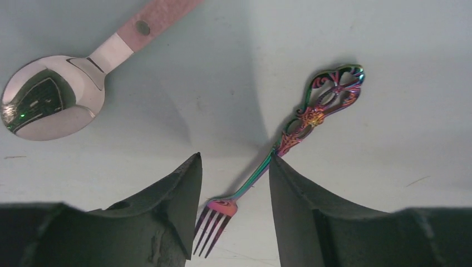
Suppose a pointer is wrongly resting on the spoon located at [50, 103] instead of the fork located at [312, 114]. To fix it, should it slide right or left in the picture? Answer in JSON. -> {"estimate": "right"}
Suppose a half-photo thumbnail must exclude the fork located at [312, 114]. Which half, right or left, should it show? Answer in JSON. -> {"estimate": "left"}
Seen from the wrist camera, if the arm fetches the spoon located at [50, 103] and brings it back to the gripper's starting point, is the trip back a move to the left? Answer in JSON. -> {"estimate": "no"}
